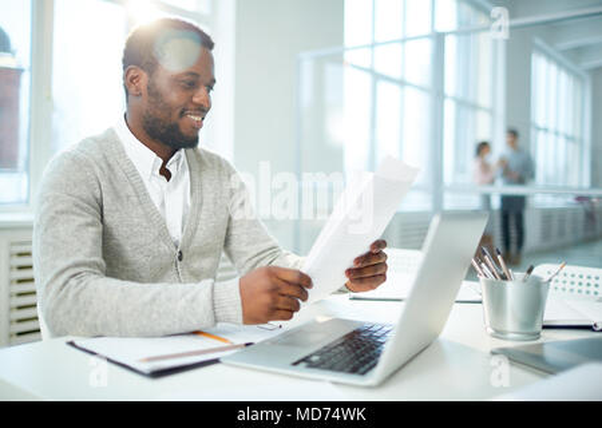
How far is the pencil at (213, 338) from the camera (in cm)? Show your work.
Opposite edges: (195, 332), (232, 343)
True size parallel to the image plane ≈ 6.5 cm
Size in the image = √((232 − 195)² + (343 − 332)²) = 39 px
Focal length ≈ 520 px
Depth = focal length × true size / size in the image = 520 × 6.5 / 39 = 86.7 cm
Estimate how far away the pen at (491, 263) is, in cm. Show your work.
Opposite edges: (481, 246), (498, 279)
True size parallel to the image plane ≈ 6.7 cm
Size in the image = √((498 − 481)² + (279 − 246)²) = 37 px
Depth = focal length × true size / size in the image = 520 × 6.7 / 37 = 94.2 cm
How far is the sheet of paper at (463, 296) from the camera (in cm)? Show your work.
Opposite edges: (349, 296), (481, 295)
True size parallel to the image plane ≈ 33.7 cm
Size in the image = √((481 − 349)² + (296 − 295)²) = 132 px
Depth = focal length × true size / size in the image = 520 × 33.7 / 132 = 132.8 cm
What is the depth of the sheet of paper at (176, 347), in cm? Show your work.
Opposite edges: (69, 346), (287, 326)
True size parallel to the image plane ≈ 34.2 cm
Size in the image = √((287 − 69)² + (346 − 326)²) = 219 px
Depth = focal length × true size / size in the image = 520 × 34.2 / 219 = 81.2 cm
